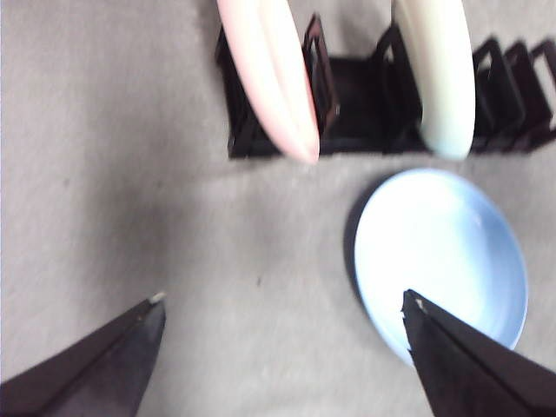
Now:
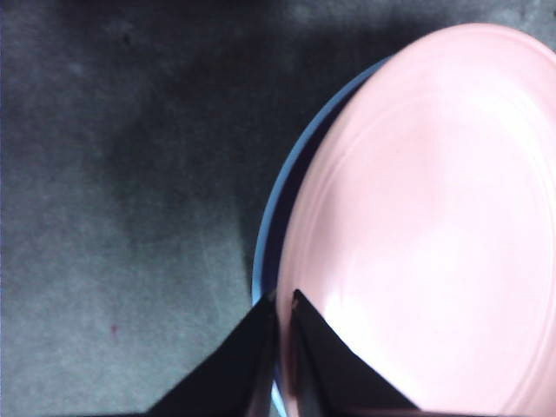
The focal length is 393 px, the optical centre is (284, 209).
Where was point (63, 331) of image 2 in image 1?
[286, 280]
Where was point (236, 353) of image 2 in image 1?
on the gripper
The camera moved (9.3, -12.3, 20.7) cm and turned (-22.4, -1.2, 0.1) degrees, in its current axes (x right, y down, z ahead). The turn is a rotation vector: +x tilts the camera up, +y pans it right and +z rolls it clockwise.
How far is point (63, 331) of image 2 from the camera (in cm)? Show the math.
Same point in image 1: (286, 280)
Lens distortion: small
Corrected for the turn = (286, 280) rotated by (22.4, 1.2, -0.1) degrees = (294, 124)
Disparity in x = 294 − 63 = 231 px
Pixels from centre = 294 − 284 = 10 px
Depth = (focal length × move right − pixels from centre × move ahead) / disparity = (393 × 9.3 − 10 × 20.7) / 231 = (3654.9 − 207) / 231 = 3447.9 / 231 = 14.9 cm
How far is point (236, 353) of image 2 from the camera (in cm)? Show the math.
Same point in image 1: it moves with the camera, so can't triangulate
Depth by eye ≈ 8.6 cm
